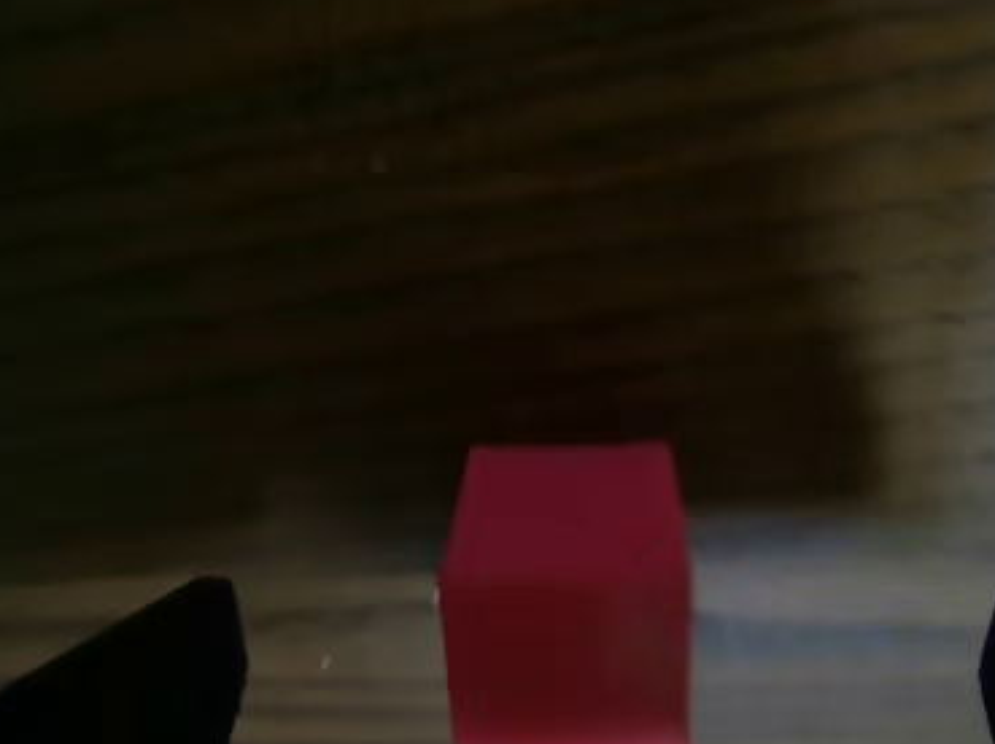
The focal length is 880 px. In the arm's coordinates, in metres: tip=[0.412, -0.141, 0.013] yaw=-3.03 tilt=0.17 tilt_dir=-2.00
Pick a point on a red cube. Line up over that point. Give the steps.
Red cube: at (564, 599)
Going straight down, the gripper lands at: (603, 638)
Offset right in the picture ≈ -0.004 m
Offset up in the picture ≈ 0.010 m
Picture right, in the arm's axes = (cos(yaw), sin(yaw)) = (cos(-3.03), sin(-3.03)) = (-0.994, -0.111)
Picture up, in the arm's axes = (-sin(yaw), cos(yaw)) = (0.111, -0.994)
Move = offset right × picture right + offset up × picture up = -0.004 × (-0.994, -0.111) + 0.010 × (0.111, -0.994) = (0.005, -0.009) m
Goal = tip + move = (0.412, -0.141) + (0.005, -0.009) = (0.417, -0.150) m
Length of the move = √(0.005² + (-0.009)²) = 0.010 m
Lined up before moving (within 0.02 m)? 0.010 < 0.02, so yes
